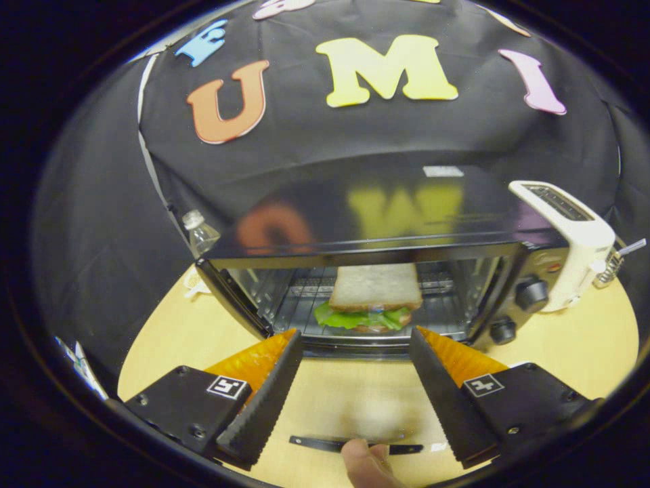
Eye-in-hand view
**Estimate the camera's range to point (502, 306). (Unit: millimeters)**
Roughly 141 mm.

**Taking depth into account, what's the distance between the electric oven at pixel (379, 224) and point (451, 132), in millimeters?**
Roughly 491 mm.

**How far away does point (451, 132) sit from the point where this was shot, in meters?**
Roughly 0.426 m.

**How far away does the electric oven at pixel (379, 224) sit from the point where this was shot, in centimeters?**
Roughly 17.3 cm.

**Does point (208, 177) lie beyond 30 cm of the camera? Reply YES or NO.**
YES.

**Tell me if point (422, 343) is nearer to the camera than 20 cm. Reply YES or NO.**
YES.

